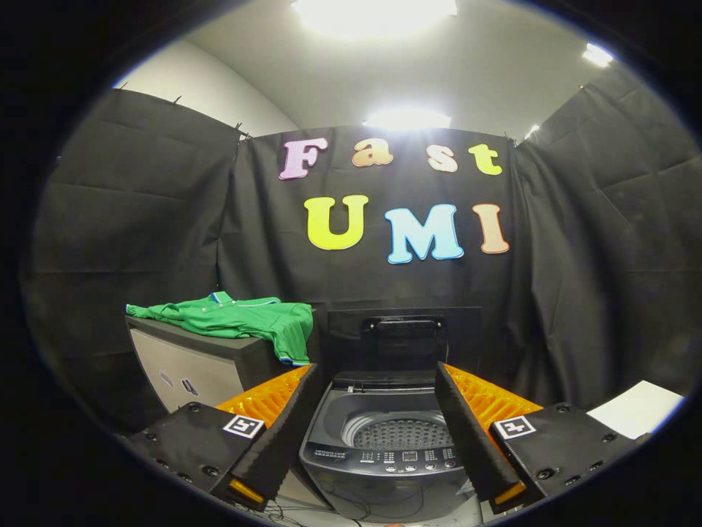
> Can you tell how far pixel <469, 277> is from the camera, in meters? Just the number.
1.001
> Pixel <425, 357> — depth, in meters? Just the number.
0.489
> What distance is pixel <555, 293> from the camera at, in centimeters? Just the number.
73.0
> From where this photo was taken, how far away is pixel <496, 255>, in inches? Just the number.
39.4
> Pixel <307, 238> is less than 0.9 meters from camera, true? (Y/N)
N
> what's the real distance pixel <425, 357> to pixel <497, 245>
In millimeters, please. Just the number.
824
